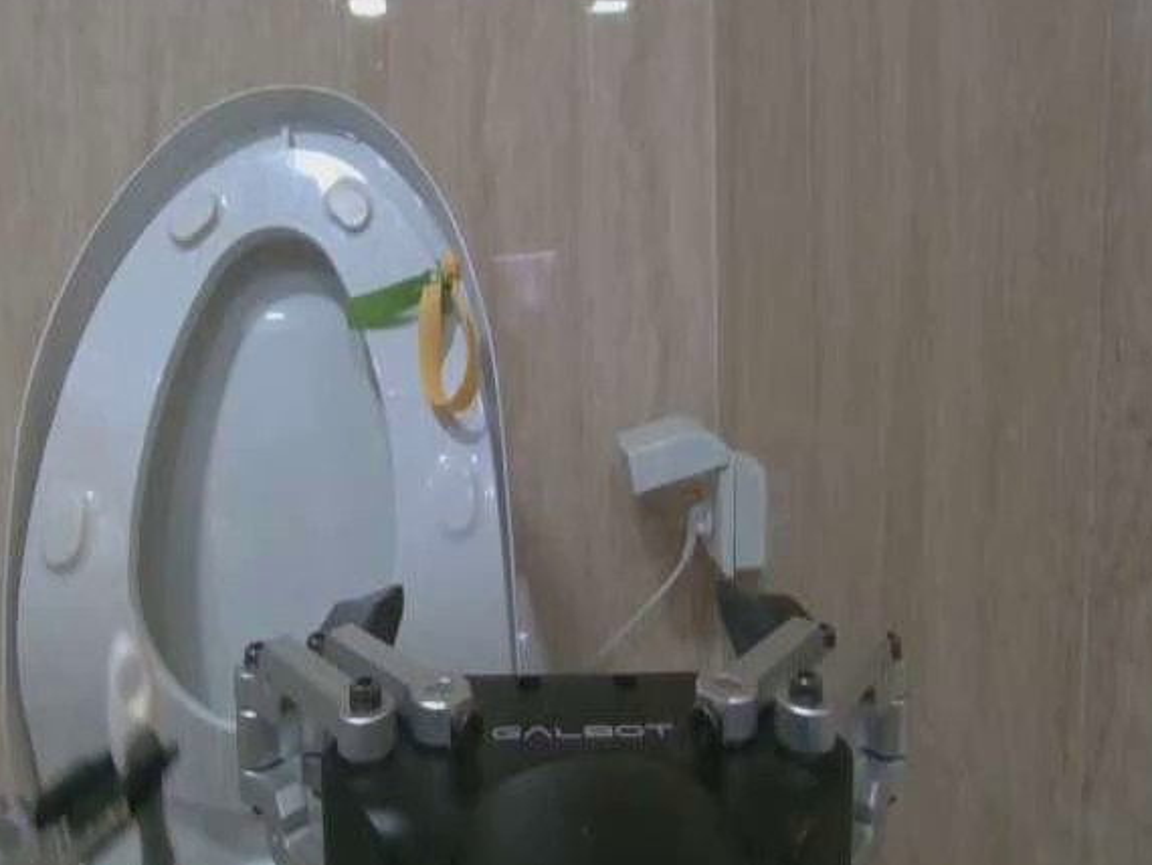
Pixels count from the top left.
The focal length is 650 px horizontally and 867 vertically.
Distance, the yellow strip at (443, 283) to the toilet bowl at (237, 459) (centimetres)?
22.1 centimetres
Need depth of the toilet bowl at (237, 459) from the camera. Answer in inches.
22.2 inches
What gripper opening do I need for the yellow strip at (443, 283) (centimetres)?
4.4 centimetres
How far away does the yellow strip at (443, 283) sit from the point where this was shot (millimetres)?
518 millimetres
